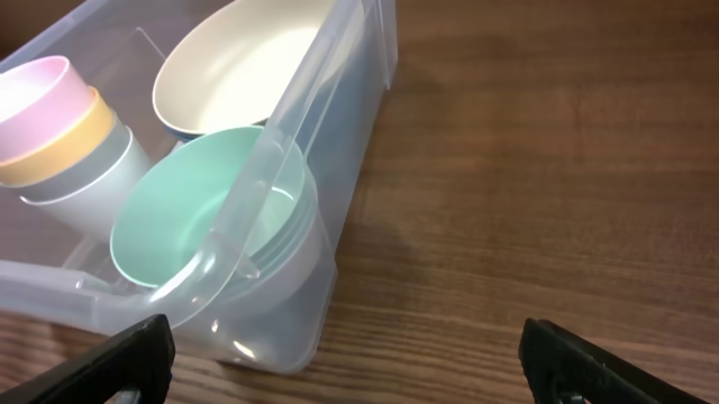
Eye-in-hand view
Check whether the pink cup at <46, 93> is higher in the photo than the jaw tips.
Yes.
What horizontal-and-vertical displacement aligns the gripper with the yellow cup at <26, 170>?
Move 18.0 centimetres left and 0.5 centimetres up to align with the yellow cup at <26, 170>.
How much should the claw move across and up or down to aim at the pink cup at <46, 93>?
The offset is 16.4 centimetres left and 4.4 centimetres up.
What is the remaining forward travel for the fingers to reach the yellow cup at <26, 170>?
Around 11.2 centimetres forward.
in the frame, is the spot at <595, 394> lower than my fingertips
Yes.
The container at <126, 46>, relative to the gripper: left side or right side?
left
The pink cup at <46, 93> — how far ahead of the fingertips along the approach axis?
Roughly 12.3 centimetres ahead of the tips.
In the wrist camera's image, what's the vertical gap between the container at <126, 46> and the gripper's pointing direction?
Approximately 6.2 centimetres up.
